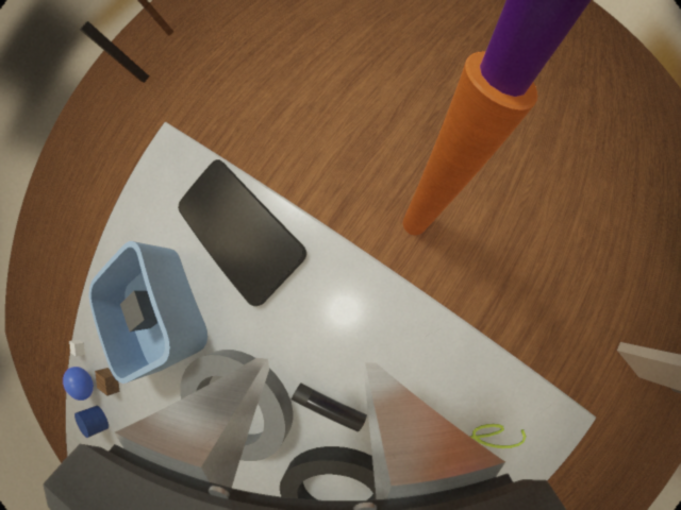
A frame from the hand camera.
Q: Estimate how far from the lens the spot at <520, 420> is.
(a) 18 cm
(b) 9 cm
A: a
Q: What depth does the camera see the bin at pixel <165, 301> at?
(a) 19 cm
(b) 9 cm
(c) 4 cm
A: a
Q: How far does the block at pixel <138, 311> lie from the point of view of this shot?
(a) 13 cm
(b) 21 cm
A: b
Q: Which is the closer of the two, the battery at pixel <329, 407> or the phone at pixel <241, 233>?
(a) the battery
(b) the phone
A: a
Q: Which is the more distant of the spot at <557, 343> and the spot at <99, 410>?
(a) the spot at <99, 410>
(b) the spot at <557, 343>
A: b
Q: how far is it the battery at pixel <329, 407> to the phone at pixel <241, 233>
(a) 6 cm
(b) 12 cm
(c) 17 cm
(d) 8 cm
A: c
